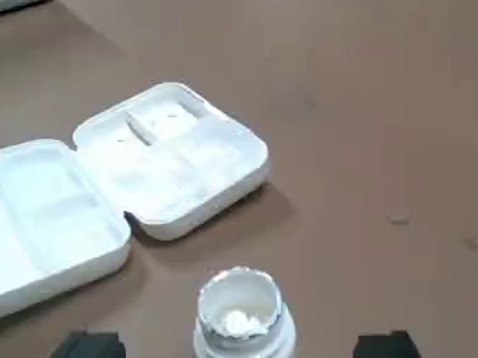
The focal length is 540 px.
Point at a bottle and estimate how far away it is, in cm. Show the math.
Pixel: (245, 332)
Edge pixels: (194, 352), (294, 352)
Span in the image = 294 - 194 = 100 px
Physical span ≈ 3.0 cm
Distance = focal length × physical span / span in the image = 540 × 3.0 / 100 = 16.2 cm
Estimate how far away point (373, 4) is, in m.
0.479
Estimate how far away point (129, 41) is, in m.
0.443
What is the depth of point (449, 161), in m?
0.301
